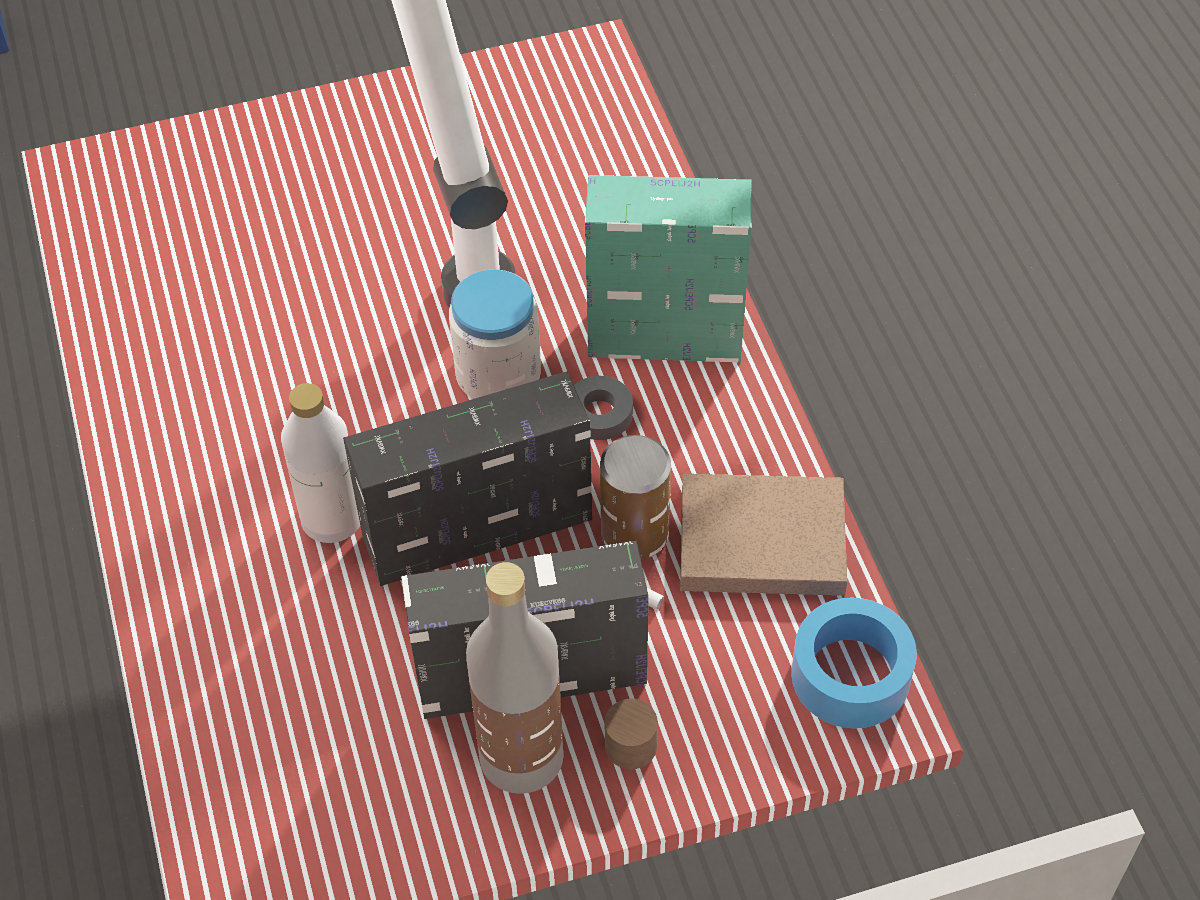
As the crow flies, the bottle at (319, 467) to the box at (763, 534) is 0.4 m.
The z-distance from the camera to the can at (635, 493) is 1.8 m.
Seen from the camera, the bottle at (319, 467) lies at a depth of 1.8 m.
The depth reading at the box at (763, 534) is 1.9 m.
